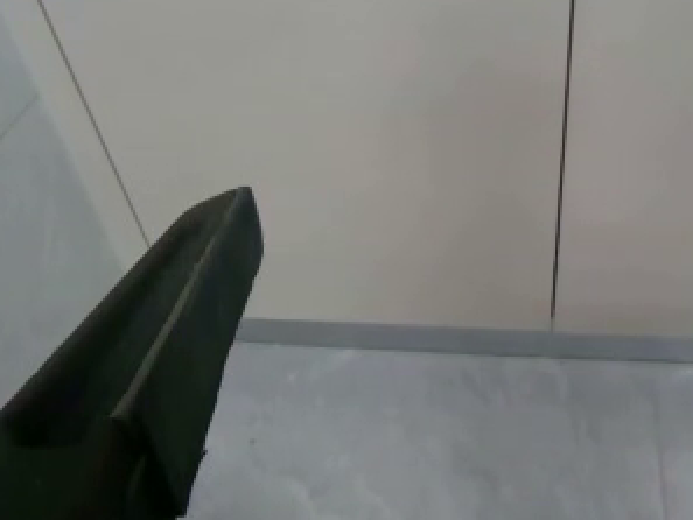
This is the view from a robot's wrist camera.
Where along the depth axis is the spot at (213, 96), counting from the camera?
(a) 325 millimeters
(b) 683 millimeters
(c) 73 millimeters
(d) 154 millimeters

b

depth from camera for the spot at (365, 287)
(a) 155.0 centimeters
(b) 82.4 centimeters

b

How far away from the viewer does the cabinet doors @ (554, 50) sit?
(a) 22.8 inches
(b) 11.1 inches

a

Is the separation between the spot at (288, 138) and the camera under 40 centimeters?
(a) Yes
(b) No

b

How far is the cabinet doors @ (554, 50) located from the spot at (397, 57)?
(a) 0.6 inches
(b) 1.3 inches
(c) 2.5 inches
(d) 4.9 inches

d

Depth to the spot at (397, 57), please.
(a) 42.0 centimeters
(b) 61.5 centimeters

b

